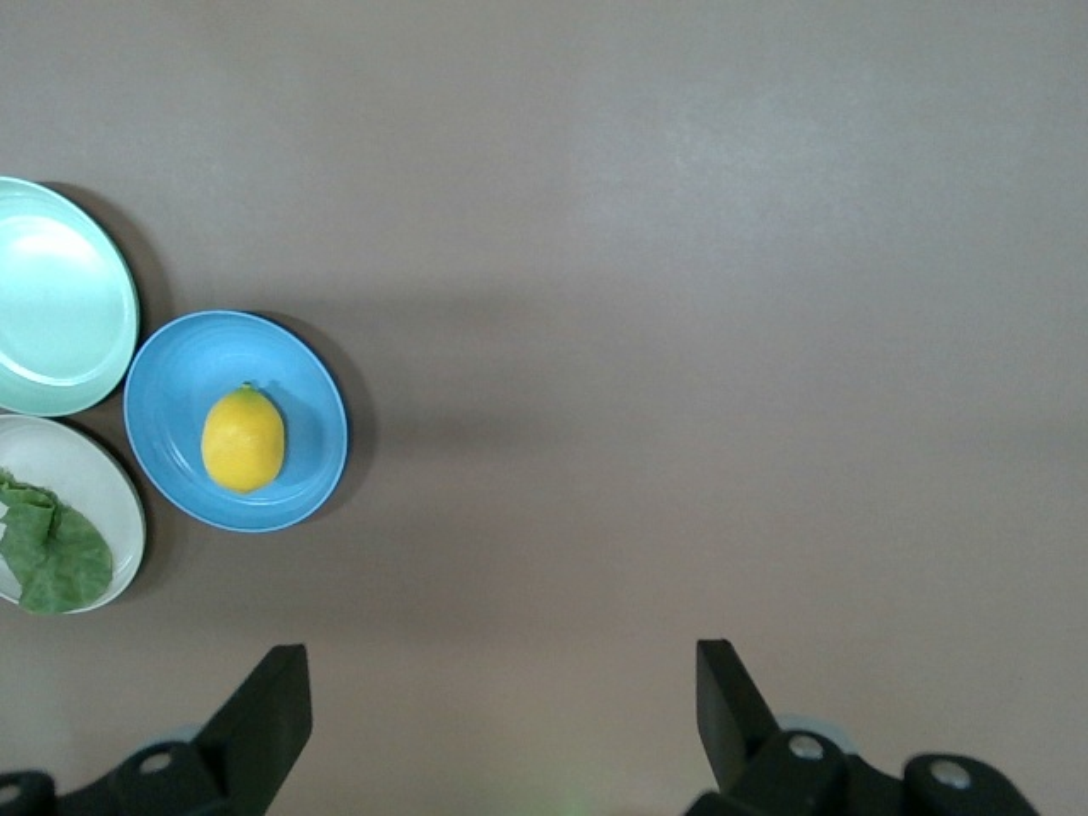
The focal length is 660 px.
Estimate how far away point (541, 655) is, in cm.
62.2
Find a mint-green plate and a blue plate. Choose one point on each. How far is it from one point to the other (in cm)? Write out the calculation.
Mint-green plate: at (70, 310), depth ~ 55.8 cm
Blue plate: at (201, 356), depth ~ 56.0 cm
Difference across the image ~ 11.9 cm
Depth difference = 56.0 - 55.8 = 0.2 cm
Straight-line distance = sqrt(difference across the image**2 + depth difference**2) = sqrt(11.9**2 + 0.2**2) = 11.9 cm
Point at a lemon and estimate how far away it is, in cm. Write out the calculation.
Pixel: (243, 425)
Opposite edges: (221, 399), (265, 485)
Apparent size = sqrt((265 - 221)**2 + (485 - 399)**2) = 97 px
True size ~ 7.9 cm
Distance from the camera = focal length * true size / apparent size = 660 * 7.9 / 97 = 53.8 cm
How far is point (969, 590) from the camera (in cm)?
57.0
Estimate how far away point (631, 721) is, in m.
0.633
